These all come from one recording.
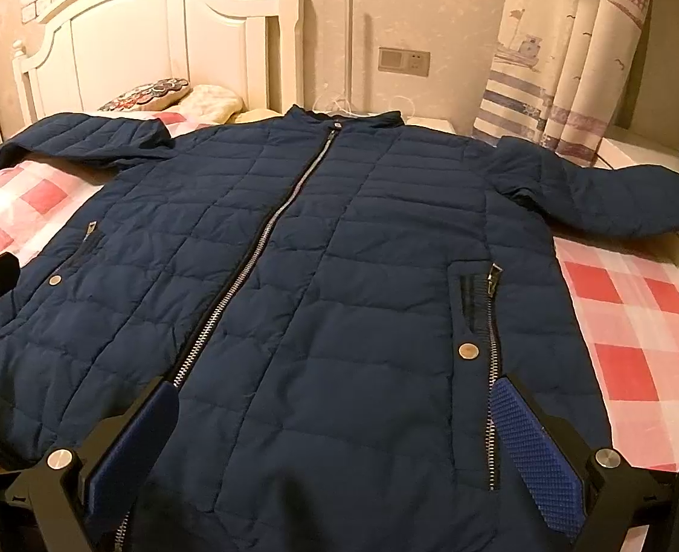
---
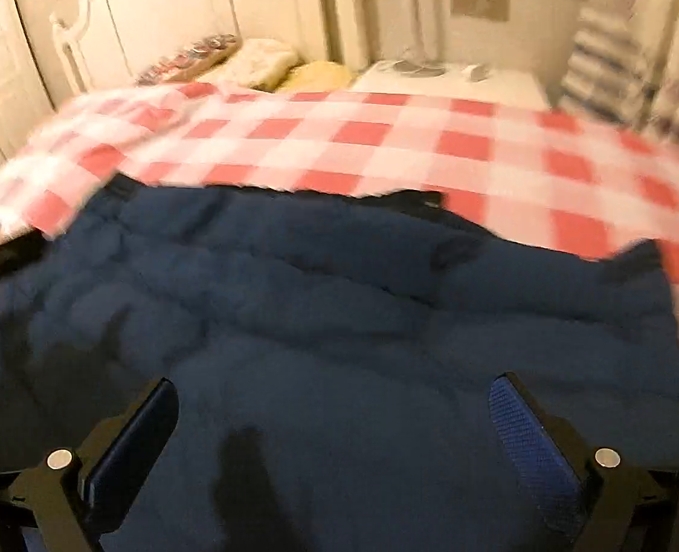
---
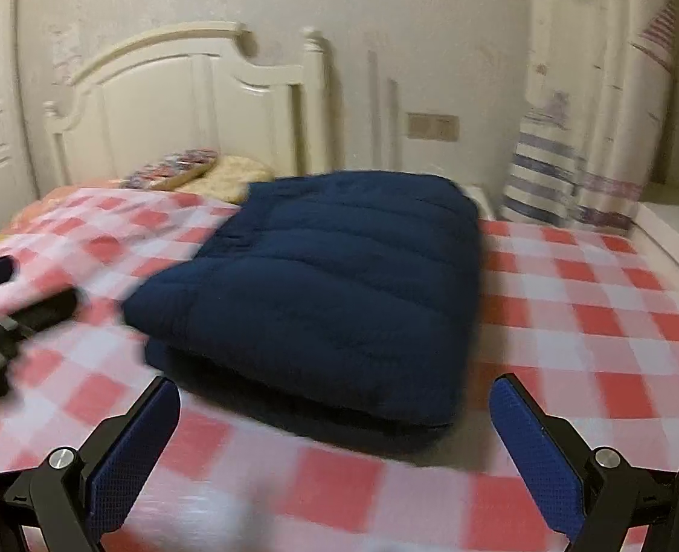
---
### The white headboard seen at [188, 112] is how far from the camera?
~121.9 cm

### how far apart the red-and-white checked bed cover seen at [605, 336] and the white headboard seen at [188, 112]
~140.8 cm

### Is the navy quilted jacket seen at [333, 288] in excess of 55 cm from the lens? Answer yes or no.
no

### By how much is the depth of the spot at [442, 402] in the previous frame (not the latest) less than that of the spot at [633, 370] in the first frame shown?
5.6 cm

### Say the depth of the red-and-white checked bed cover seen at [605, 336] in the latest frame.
~30.8 cm

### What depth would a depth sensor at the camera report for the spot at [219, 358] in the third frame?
~22.7 cm

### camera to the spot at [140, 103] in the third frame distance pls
~122.9 cm

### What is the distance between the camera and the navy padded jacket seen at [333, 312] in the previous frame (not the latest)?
~18.0 cm

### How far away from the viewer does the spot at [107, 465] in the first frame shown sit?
~6.2 cm

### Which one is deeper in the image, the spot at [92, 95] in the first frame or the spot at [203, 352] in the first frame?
the spot at [92, 95] in the first frame

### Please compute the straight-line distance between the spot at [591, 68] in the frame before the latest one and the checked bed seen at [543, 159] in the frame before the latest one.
~54.4 cm

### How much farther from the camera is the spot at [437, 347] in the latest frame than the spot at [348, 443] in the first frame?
7.2 cm

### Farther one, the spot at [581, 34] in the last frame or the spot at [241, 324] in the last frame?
the spot at [581, 34] in the last frame

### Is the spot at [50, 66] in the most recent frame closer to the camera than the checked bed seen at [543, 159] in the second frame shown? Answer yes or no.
no

